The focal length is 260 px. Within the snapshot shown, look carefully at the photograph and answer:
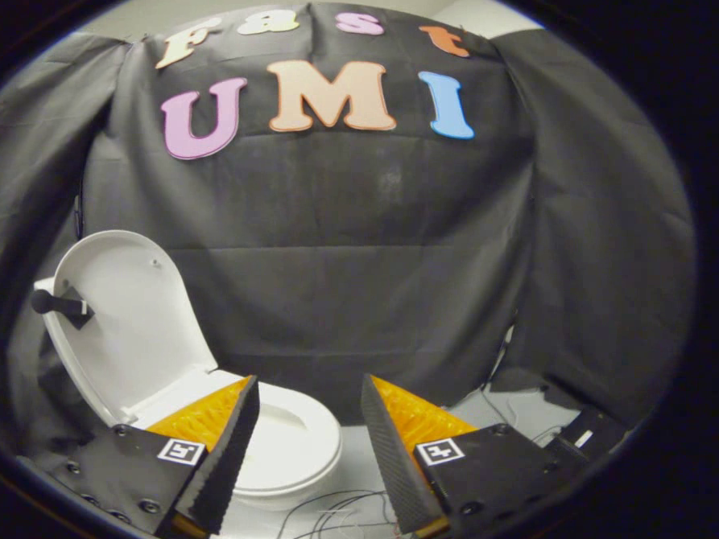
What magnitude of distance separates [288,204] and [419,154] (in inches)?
16.14

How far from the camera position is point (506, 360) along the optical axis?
3.065 feet

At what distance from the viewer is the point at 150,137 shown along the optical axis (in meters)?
0.541

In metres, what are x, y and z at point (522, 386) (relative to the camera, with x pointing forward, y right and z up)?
(0.849, 0.719, -0.542)

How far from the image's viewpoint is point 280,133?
61.0cm

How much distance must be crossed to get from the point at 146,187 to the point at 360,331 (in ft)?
2.855

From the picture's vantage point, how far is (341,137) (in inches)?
24.94

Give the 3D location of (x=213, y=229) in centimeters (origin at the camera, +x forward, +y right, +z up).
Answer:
(66.2, -41.0, 13.6)

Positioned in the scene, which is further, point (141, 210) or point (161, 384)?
point (141, 210)

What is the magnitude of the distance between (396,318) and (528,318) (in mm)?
554

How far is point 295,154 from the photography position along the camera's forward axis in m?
0.637

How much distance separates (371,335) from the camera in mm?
819

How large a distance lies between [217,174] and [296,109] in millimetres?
309

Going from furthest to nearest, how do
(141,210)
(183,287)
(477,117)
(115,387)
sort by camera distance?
(477,117)
(141,210)
(183,287)
(115,387)

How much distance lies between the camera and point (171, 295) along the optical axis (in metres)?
0.496

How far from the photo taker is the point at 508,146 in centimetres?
72.6

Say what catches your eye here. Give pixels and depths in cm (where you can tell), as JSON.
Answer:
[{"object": "small white plastic toilet", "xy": [296, 454], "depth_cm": 33.9}, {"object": "pale floor", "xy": [361, 478]}]
